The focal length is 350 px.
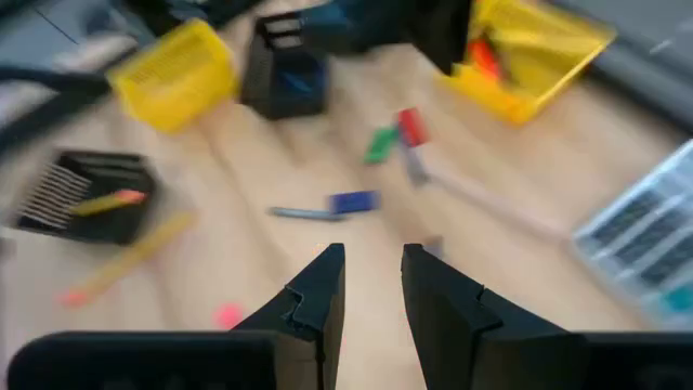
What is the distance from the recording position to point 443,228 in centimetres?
35.1

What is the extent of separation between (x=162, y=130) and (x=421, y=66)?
1.190ft

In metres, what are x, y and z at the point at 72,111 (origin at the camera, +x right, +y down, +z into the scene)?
(-0.438, -0.140, 0.562)

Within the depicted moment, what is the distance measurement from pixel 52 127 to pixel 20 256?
220mm

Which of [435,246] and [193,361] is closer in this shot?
[193,361]

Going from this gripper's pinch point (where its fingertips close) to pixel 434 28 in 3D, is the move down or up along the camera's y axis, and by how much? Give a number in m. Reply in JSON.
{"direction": "up", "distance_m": 0.125}

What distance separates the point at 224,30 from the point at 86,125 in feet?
0.880

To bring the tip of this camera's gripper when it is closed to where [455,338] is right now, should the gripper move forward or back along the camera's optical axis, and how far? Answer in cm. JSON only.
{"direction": "back", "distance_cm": 4.0}

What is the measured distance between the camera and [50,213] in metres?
0.447

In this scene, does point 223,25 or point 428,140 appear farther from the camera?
point 223,25

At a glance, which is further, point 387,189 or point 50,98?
point 50,98

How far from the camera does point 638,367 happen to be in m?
0.036

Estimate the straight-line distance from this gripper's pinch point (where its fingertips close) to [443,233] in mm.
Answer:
255

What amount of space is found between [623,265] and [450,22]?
0.242 metres

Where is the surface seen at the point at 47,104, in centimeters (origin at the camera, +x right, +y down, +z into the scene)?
(-48.6, -15.4, 57.2)

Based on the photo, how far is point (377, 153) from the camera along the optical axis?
15.77 inches

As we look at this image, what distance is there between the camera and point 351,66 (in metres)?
0.481

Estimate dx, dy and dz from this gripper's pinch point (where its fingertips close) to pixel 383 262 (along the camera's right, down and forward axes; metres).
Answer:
(0.029, 0.045, 0.239)

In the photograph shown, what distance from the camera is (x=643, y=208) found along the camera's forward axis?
0.299 m

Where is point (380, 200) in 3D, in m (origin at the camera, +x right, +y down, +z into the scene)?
(0.040, 0.003, 0.379)

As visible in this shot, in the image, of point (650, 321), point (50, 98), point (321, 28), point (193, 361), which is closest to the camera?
point (193, 361)

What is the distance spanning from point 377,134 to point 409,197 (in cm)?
9.0

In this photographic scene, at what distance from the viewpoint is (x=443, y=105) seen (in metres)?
0.418

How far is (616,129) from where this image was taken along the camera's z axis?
1.174 feet

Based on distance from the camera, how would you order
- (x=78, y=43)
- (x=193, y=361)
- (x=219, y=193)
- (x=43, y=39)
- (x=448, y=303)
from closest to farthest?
(x=193, y=361)
(x=448, y=303)
(x=219, y=193)
(x=78, y=43)
(x=43, y=39)

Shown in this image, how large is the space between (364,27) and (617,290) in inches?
11.67

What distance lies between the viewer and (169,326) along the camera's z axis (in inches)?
14.44
